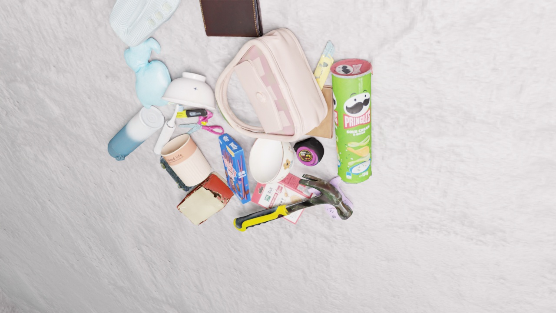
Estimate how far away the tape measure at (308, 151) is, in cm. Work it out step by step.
Edge pixels: (304, 139), (315, 165)
Real span across the line of sight ≈ 5.9 cm
Apparent span = sqrt((315 - 304)^2 + (165 - 139)^2) = 28 px
Focal length ≈ 400 px
Depth = focal length * real span / apparent span = 400 * 5.9 / 28 = 84.3 cm
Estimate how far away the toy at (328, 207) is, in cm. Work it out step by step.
Edge pixels: (336, 176), (350, 207)
Real span across the line of sight ≈ 7.7 cm
Apparent span = sqrt((350 - 336)^2 + (207 - 176)^2) = 34 px
Depth = focal length * real span / apparent span = 400 * 7.7 / 34 = 90.6 cm
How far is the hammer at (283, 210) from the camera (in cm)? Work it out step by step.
Edge pixels: (233, 223), (352, 210)
Real span across the line of sight ≈ 27.9 cm
Apparent span = sqrt((352 - 233)^2 + (223 - 210)^2) = 120 px
Depth = focal length * real span / apparent span = 400 * 27.9 / 120 = 93.0 cm
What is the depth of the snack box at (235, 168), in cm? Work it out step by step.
Edge pixels: (229, 135), (241, 202)
Real span across the line of sight ≈ 16.4 cm
Apparent span = sqrt((241 - 229)^2 + (202 - 135)^2) = 68 px
Depth = focal length * real span / apparent span = 400 * 16.4 / 68 = 96.5 cm
